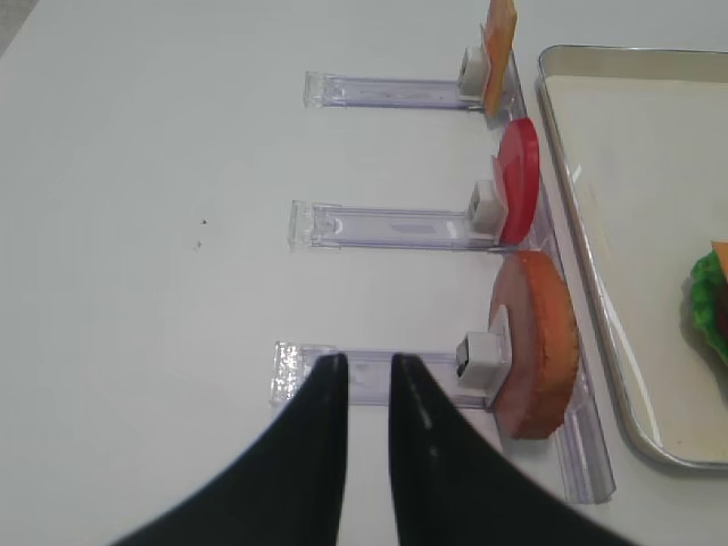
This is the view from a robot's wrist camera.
finger-to-tray at (635, 116) gap (cm)	44.9
